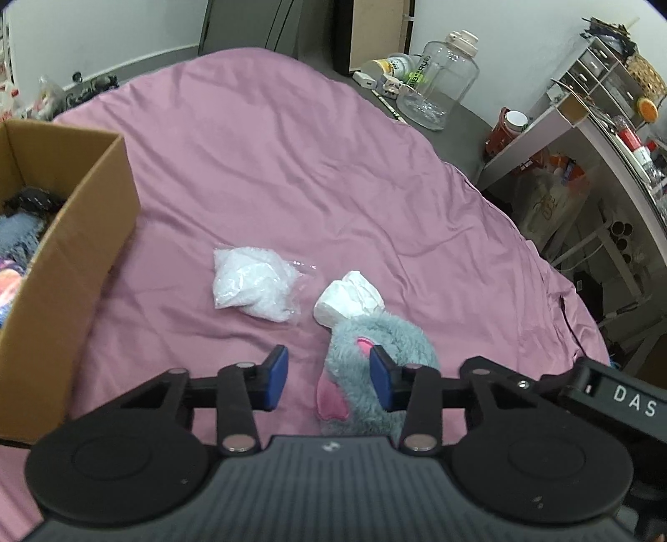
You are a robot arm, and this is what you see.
Prompt: Find the distance between the surface at column 490, row 140 and the camera. (Unit: centimetres)
Response: 57.4 centimeters

Prompt: How far is the surface at column 490, row 140 to the surface at column 139, row 350 (centimetres)?
Response: 72.1 centimeters

Prompt: Is distance camera to the surface at column 139, row 350 smaller than 40 centimeters? Answer yes or no.
Response: yes

Prompt: Estimate the camera's range to the surface at column 322, row 14. (Unit: centimetres)
Response: 45.8 centimeters

Prompt: Which is nearer in depth, the surface at column 395, row 297 or the surface at column 576, row 199?
Response: the surface at column 395, row 297

Prompt: Estimate the camera's range to the surface at column 540, row 130. (Unit: centimetres)
Response: 36.1 centimeters

